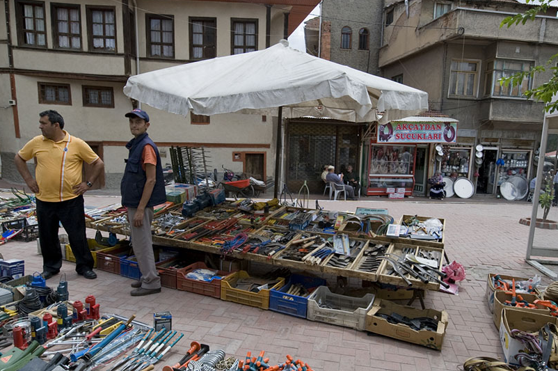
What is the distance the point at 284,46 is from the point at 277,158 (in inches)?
69.0

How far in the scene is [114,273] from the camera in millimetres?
5646

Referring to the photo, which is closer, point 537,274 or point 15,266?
point 15,266

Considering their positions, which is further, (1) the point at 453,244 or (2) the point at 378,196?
(2) the point at 378,196

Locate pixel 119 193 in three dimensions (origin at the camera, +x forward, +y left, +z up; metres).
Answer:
(15.42, 6.17, -0.36)

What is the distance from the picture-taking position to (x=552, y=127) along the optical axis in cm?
731

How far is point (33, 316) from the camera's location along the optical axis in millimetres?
3857

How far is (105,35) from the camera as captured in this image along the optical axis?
16014mm

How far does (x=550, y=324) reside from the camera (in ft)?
12.4

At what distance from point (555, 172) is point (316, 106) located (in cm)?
738

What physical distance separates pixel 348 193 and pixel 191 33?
914 centimetres

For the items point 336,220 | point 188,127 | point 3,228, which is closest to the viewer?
point 336,220

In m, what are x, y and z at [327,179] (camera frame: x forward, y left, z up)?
(15.67, -1.99, 0.23)

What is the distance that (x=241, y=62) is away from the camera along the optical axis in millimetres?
5737

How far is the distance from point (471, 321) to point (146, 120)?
15.1 ft

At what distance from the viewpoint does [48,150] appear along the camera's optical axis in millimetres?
4917

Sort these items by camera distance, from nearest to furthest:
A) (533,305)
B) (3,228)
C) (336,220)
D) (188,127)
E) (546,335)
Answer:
(546,335)
(533,305)
(336,220)
(3,228)
(188,127)

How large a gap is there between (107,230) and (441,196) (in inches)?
605

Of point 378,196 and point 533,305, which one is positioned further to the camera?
point 378,196

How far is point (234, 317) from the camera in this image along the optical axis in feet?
14.2

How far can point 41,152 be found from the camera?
4.92 meters

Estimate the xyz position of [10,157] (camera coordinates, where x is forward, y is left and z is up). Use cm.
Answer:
(1613, 1065, 106)

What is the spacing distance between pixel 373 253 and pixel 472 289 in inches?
73.7
